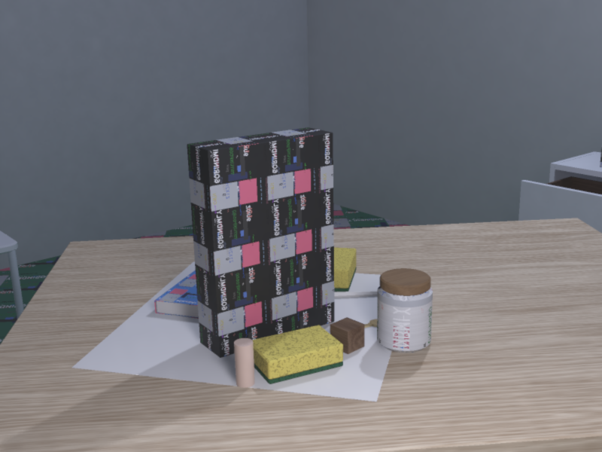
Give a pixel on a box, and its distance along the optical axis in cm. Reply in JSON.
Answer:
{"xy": [262, 234], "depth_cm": 98.9}

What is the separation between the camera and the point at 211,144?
37.42 inches

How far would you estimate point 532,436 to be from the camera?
31.62 inches

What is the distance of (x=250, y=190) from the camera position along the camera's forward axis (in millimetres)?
961

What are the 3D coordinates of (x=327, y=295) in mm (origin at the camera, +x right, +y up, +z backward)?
(39, -102, -1080)

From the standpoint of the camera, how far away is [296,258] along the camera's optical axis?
1031 mm

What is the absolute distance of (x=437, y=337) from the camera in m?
1.04

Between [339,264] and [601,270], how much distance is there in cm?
46.3

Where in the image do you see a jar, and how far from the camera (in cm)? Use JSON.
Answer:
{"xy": [404, 310], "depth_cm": 97.4}

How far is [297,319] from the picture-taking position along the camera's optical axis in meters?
1.06

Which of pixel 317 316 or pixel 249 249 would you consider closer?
pixel 249 249

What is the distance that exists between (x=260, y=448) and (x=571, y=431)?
343 mm

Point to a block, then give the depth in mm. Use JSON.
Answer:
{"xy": [349, 334], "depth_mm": 991}

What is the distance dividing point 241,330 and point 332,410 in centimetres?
19.9

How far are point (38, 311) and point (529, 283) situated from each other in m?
0.80

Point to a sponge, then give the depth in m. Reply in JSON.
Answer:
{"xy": [296, 354], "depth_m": 0.931}

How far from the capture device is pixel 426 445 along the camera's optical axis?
2.596 ft

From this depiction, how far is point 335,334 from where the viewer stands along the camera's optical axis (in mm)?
1008

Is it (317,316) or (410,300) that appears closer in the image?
(410,300)

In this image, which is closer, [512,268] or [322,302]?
[322,302]

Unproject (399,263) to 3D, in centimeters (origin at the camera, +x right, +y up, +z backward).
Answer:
(17.9, -6.8, -133.9)
